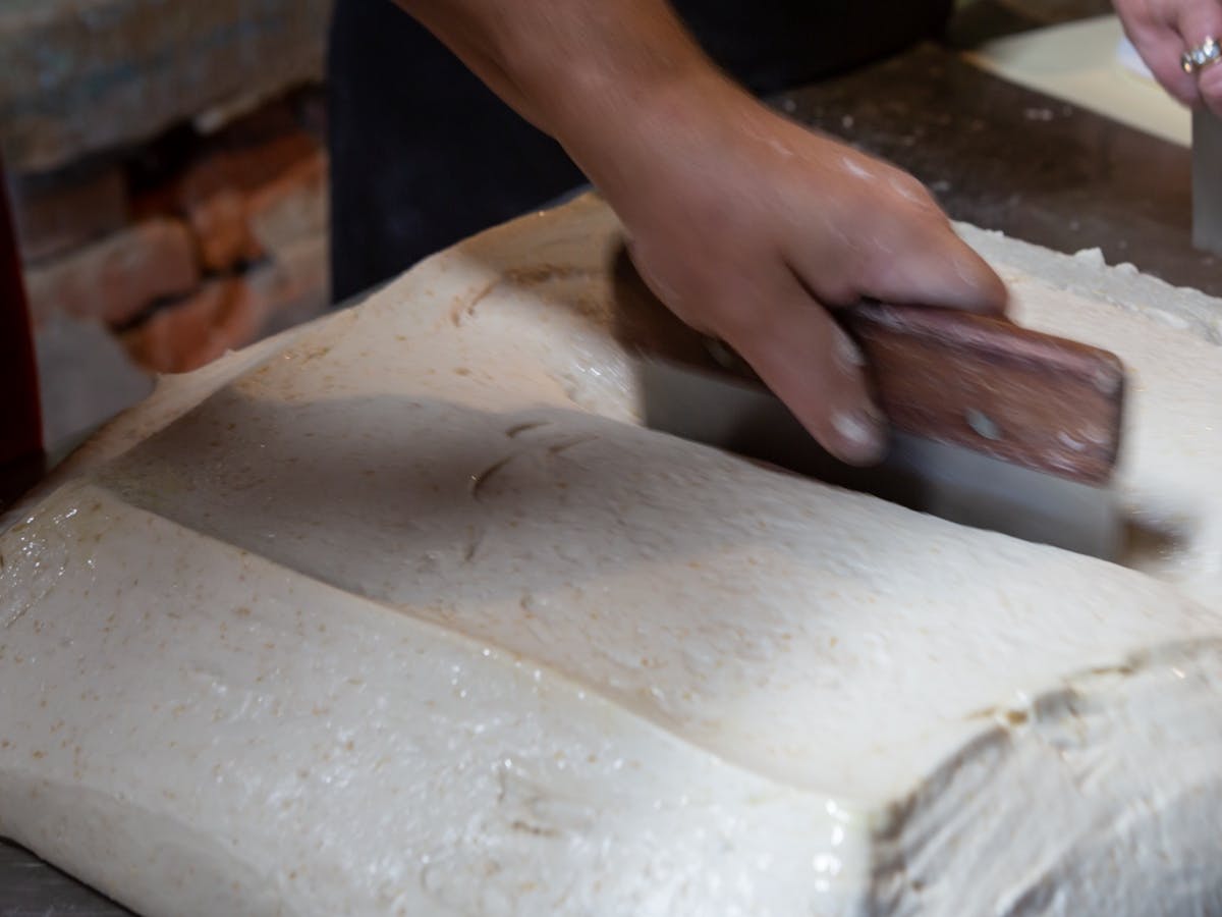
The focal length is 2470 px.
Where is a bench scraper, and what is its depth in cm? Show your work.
Position in the image: (944, 425)
Opposite edges: (641, 382), (1116, 447)
Size in the image = sqrt((1116 - 641)^2 + (447 - 382)^2) = 479 px
Actual size ≈ 13.9 cm
Distance = focal length * actual size / size in the image = 2470 * 13.9 / 479 = 71.7 cm
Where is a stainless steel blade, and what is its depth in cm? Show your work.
Position in the image: (888, 480)
Opposite edges: (644, 392), (1123, 536)
Size in the image = sqrt((1123 - 644)^2 + (536 - 392)^2) = 500 px
Actual size ≈ 15.2 cm
Distance = focal length * actual size / size in the image = 2470 * 15.2 / 500 = 75.1 cm
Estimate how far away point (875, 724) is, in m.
0.65
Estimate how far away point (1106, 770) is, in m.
0.66
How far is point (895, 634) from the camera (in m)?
0.68
